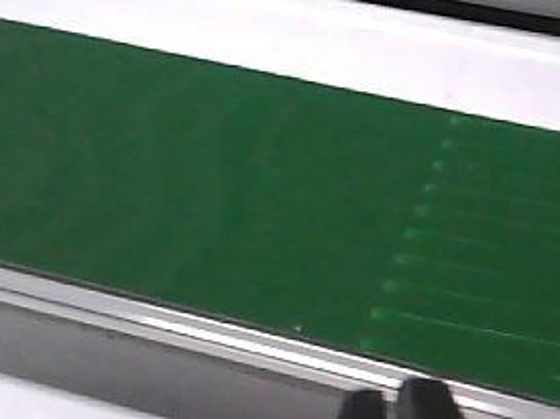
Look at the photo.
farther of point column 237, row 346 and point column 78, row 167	point column 78, row 167
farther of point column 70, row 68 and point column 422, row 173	point column 70, row 68
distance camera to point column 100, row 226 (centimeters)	40.8
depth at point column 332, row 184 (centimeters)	42.1
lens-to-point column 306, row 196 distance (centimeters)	41.6
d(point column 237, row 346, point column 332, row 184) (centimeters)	8.5
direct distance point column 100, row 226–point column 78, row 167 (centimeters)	3.8
